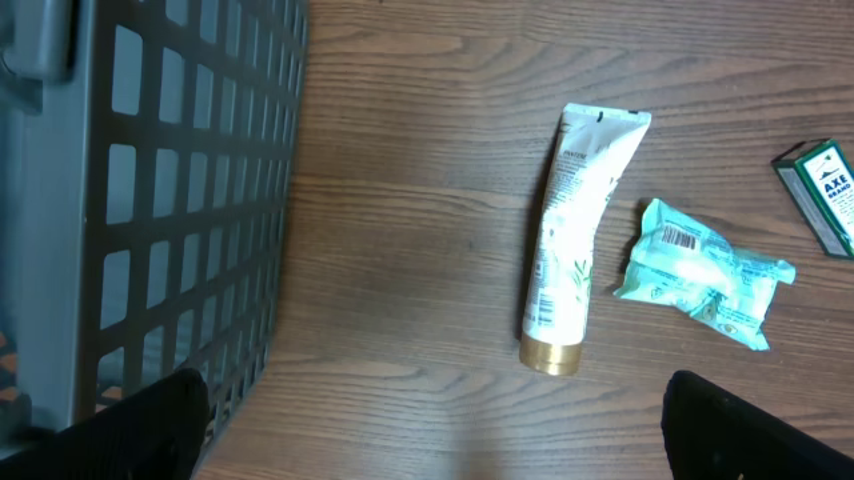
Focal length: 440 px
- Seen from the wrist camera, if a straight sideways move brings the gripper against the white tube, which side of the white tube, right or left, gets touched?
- Left
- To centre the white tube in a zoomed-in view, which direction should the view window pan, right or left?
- Right
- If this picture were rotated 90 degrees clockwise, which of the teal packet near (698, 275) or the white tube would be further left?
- The teal packet
